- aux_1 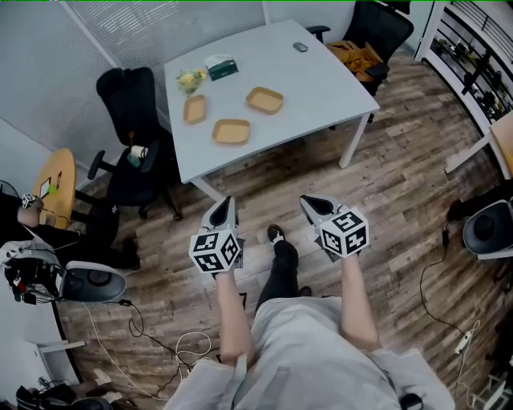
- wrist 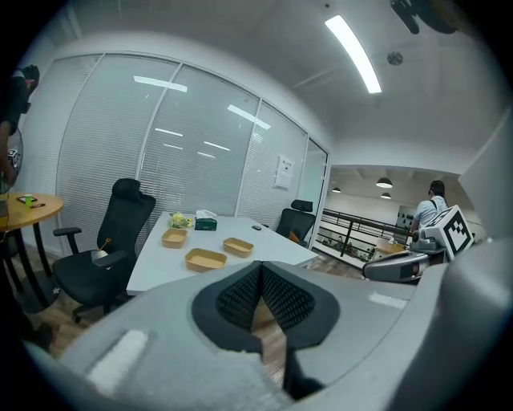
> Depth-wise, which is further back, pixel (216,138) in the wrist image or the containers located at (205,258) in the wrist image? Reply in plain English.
Of the two, pixel (216,138) in the wrist image and the containers located at (205,258) in the wrist image, the farther is pixel (216,138) in the wrist image.
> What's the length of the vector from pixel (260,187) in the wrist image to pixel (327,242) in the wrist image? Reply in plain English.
Measured point to point, pixel (260,187) in the wrist image and pixel (327,242) in the wrist image are 2.6 m apart.
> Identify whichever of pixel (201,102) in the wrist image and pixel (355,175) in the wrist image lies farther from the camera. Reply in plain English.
Of the pair pixel (201,102) in the wrist image and pixel (355,175) in the wrist image, the one farther out is pixel (355,175) in the wrist image.
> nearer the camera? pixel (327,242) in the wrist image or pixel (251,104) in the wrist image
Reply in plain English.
Of pixel (327,242) in the wrist image and pixel (251,104) in the wrist image, the camera is closer to pixel (251,104) in the wrist image.
